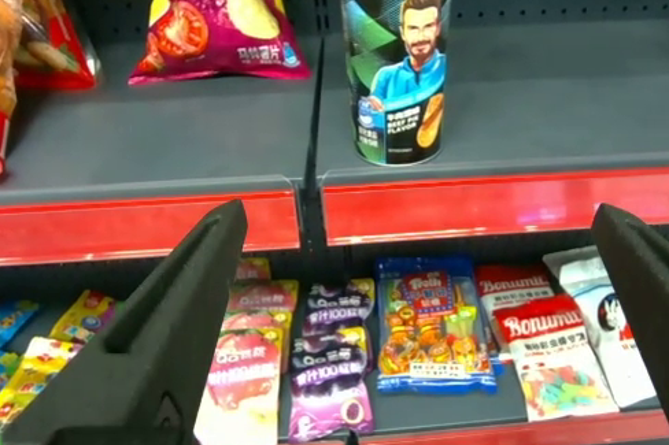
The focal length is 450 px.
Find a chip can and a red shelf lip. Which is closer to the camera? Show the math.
Chip can: at (396, 15), depth ≈ 24.0 cm
Red shelf lip: at (391, 211), depth ≈ 29.9 cm
Comparison: 24.0 < 29.9
Answer: chip can
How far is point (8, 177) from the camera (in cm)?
31.2
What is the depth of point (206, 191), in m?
0.291
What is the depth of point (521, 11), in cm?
52.3
